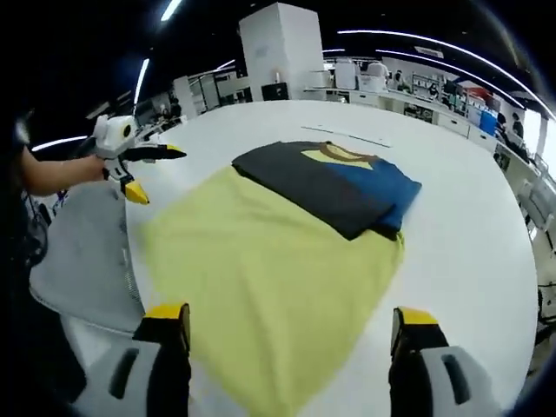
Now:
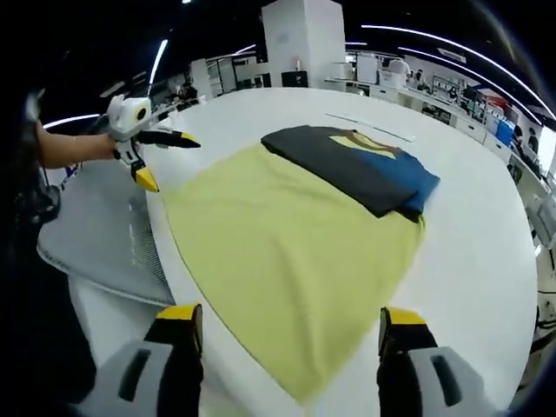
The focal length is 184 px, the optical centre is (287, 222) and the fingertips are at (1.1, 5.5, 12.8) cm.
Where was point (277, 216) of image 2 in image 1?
[243, 248]
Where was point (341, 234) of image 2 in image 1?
[309, 263]
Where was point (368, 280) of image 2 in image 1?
[337, 312]
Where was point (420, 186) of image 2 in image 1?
[398, 197]
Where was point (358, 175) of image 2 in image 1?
[329, 193]
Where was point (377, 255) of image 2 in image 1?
[348, 284]
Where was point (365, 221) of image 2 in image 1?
[336, 246]
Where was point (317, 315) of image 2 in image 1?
[281, 357]
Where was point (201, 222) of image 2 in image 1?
[173, 257]
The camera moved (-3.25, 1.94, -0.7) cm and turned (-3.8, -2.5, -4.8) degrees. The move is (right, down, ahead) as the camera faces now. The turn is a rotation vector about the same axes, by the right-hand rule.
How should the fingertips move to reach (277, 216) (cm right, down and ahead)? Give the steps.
In image 1: (243, 248)
Lens distortion: small
Without the rotation = (243, 248) rotated by (3.8, 2.5, 4.8) degrees = (250, 232)
Disparity in x = 250 - 277 = -27 px
Pixels from centre = 250 - 287 = -37 px
Depth = (focal length * move right - pixels from centre * move ahead) / disparity = (184 * (-3.25) - (-37) * (-0.7)) / (-27) = (-598 - 25.9) / (-27) = -623.9 / (-27) = 23.1 cm
Right of the camera = (x - centre x) * depth / focal length = (277 - 287) * 23.1 / 184 = -1.3 cm
Down from the camera = (y - centre y) * depth / focal length = (216 - 222) * 23.1 / 184 = -0.8 cm
Offset = (right, down, depth) - fingertips = (-1.3, -0.8, 23.1) - (1.1, 5.5, 12.8) = (-2.4, -6.3, 10.3) cm
If I closed now, would that point be between the fingertips? no
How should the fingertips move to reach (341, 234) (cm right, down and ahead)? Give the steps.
In image 1: (309, 263)
Lens distortion: too large to triangulate
Estimated depth ≈ 19.7 cm
Right of the camera ≈ 6.1 cm
Down from the camera ≈ 1.2 cm
Offset = (right, down, depth) - fingertips = (6.1, 1.2, 19.7) - (1.1, 5.5, 12.8) = (5.0, -4.3, 6.9) cm
If I closed now, would that point be between the fingertips? no
